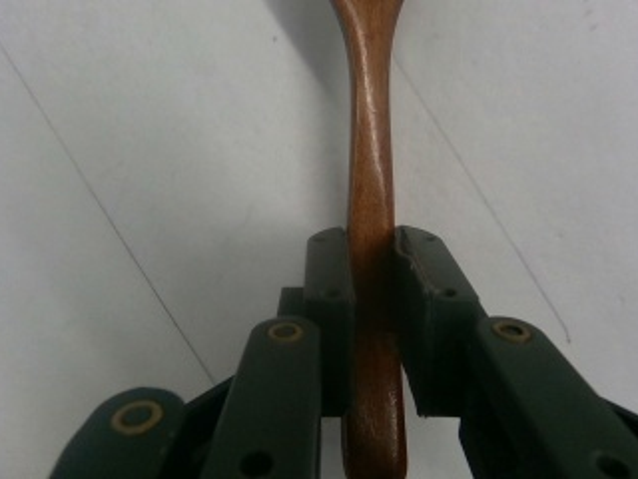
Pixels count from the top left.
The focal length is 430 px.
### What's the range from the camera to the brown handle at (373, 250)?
0.094 meters

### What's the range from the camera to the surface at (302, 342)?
0.068 meters

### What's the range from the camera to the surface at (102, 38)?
0.125 meters

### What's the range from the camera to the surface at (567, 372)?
0.059 meters

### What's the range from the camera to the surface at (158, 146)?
0.125 meters

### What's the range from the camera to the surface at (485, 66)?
0.126 meters

